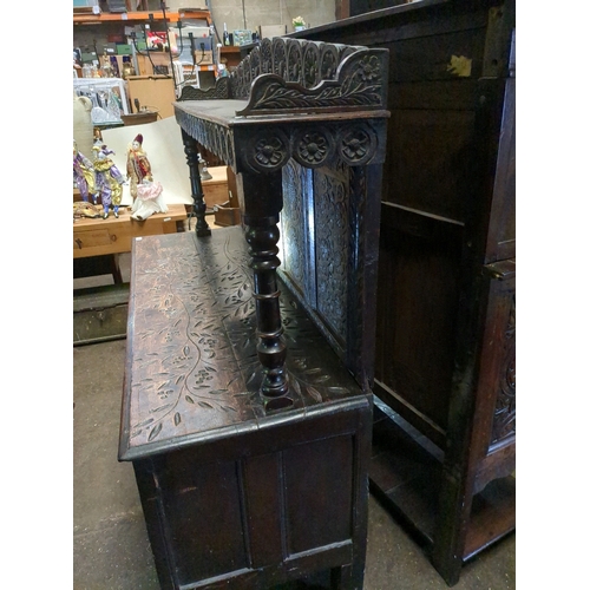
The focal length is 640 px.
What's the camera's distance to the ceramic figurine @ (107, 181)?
Looks like 2.877 metres.
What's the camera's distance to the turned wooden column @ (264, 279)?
Looks like 1.329 metres.
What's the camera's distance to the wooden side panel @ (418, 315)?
Looks like 1.662 metres.
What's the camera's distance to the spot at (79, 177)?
Looks like 2.816 metres.
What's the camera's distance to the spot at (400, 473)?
Looks like 1.969 metres.
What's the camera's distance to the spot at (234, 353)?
Looks like 1.607 metres.
